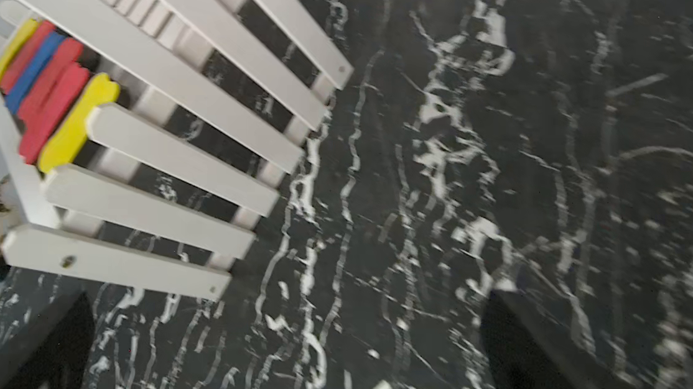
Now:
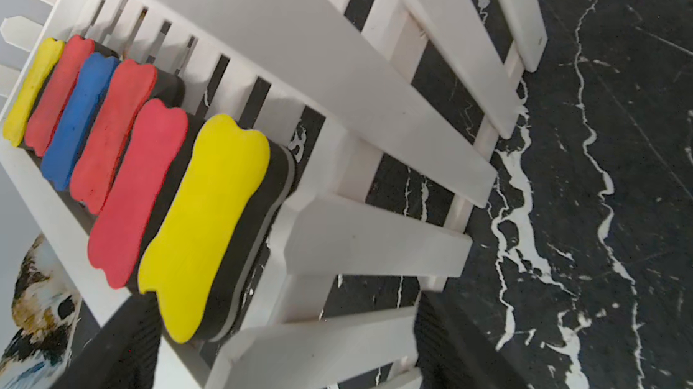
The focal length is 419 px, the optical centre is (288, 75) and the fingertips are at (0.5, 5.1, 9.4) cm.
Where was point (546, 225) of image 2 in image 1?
[318, 187]
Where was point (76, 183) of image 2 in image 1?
[22, 110]
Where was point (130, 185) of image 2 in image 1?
[49, 110]
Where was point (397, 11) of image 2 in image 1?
[184, 28]
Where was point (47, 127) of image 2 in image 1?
[14, 76]
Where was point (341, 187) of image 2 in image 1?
[142, 111]
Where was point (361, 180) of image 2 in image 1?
[158, 113]
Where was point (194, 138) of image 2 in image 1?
[86, 84]
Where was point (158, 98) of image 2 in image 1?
[78, 62]
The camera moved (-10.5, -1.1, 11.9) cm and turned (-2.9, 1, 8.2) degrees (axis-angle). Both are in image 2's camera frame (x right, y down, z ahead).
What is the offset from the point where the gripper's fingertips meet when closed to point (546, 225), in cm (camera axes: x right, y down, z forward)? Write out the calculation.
Match in image 1: (318, 187)
Lens distortion: small
Without the rotation = (318, 187) rotated by (2.9, -1, -8.2) degrees = (324, 160)
Shift in x = 324 - 546 = -222 px
Pixels from centre = 324 - 288 = 36 px
Depth = (focal length * move right - pixels from centre * move ahead) / shift = (419 * (-10.5) - 36 * 11.9) / (-222) = (-4399.5 - 428.4) / (-222) = -4827.9 / (-222) = 21.7 cm
Right of the camera ~ 13.4 cm
Down from the camera ~ 7.3 cm
Offset = (right, down, depth) - fingertips = (13.4, 7.3, 21.7) - (0.5, 5.1, 9.4) = (12.9, 2.2, 12.3) cm
If I closed now, would that point be between the fingertips? no
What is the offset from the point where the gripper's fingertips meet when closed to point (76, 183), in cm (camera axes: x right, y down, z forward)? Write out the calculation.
Match in image 1: (22, 110)
Lens distortion: small
Without the rotation = (22, 110) rotated by (2.9, -1, -8.2) degrees = (19, 127)
Shift in x = 19 - 76 = -57 px
Pixels from centre = 19 - 288 = -269 px
Depth = (focal length * move right - pixels from centre * move ahead) / shift = (419 * (-10.5) - (-269) * 11.9) / (-57) = (-4399.5 - (-3201.1)) / (-57) = -1198.4 / (-57) = 21.0 cm
Right of the camera ~ -10.6 cm
Down from the camera ~ 5.1 cm
Offset = (right, down, depth) - fingertips = (-10.6, 5.1, 21.0) - (0.5, 5.1, 9.4) = (-11.1, 0.0, 11.6) cm
If I closed now, would that point be between the fingertips? no
